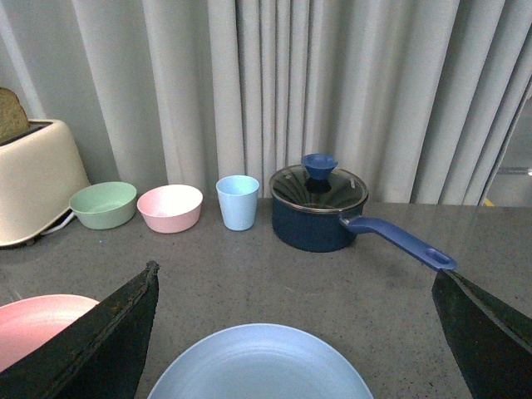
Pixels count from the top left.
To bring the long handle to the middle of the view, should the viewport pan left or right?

right

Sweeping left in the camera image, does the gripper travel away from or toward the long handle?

away from

